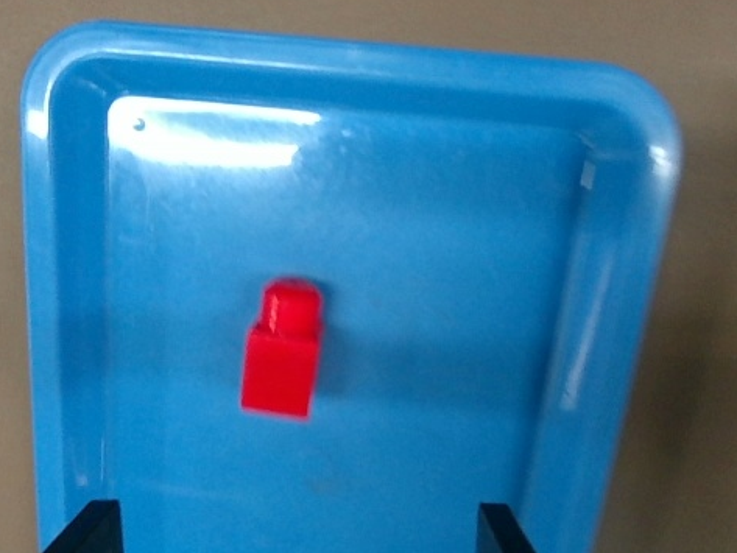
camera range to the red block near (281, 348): 255 millimeters
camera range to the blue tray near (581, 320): 273 millimeters
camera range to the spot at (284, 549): 309 millimeters
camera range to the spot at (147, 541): 309 millimeters
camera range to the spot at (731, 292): 280 millimeters
